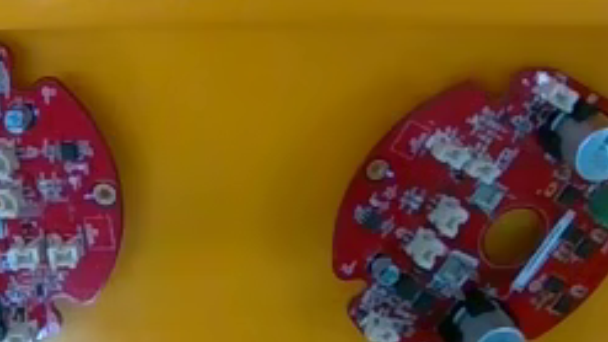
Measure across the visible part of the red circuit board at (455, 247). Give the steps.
True span: about 9.1 cm
Edges: (368, 335), (605, 98)
Span in the image = sqrt((605 - 368)^2 + (335 - 98)^2) = 335 px
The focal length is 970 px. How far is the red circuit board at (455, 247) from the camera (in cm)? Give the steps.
Depth = focal length * true span / span in the image = 970 * 9.1 / 335 = 26.3 cm
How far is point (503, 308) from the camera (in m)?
0.280
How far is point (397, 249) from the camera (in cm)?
26.7
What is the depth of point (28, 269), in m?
0.262
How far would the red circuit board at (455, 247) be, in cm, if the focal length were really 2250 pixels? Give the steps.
Depth = focal length * true span / span in the image = 2250 * 9.1 / 335 = 61.1 cm
